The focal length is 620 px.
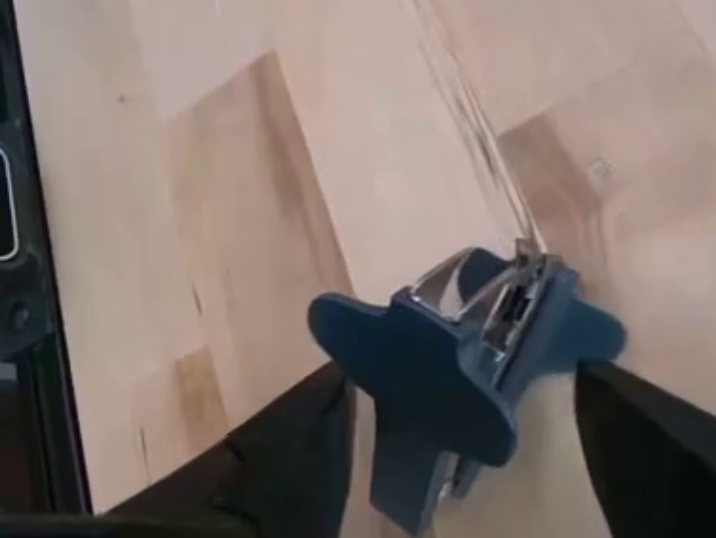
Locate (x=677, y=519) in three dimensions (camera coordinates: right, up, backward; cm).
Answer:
(3.8, -3.0, -7.0)

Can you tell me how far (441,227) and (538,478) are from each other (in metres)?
0.056

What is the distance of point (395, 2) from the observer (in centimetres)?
15.4

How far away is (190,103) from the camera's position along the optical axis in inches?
7.21

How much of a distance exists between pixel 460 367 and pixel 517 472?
1.60 inches

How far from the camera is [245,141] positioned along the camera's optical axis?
0.556 feet

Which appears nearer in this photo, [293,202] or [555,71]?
[555,71]

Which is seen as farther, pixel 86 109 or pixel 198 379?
pixel 86 109

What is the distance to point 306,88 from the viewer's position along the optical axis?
0.163 meters

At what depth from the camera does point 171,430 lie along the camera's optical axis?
0.164 metres

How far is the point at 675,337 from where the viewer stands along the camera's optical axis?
4.25 inches

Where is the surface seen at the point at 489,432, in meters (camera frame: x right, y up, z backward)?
(0.021, -0.026, -0.095)

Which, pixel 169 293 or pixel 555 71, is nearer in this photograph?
pixel 555 71

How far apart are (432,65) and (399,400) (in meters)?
0.084

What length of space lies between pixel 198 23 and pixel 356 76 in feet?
0.204

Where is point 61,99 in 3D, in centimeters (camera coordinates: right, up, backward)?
(-9.8, 5.6, -21.4)

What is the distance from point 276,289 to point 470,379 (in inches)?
2.96

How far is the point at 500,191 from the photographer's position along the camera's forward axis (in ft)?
0.428

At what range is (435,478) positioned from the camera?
0.107 metres

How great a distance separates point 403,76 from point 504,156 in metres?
0.035

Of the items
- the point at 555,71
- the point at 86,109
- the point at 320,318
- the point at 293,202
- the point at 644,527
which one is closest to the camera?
the point at 644,527

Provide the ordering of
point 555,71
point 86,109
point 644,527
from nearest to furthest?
point 644,527 → point 555,71 → point 86,109

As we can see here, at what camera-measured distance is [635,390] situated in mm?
86
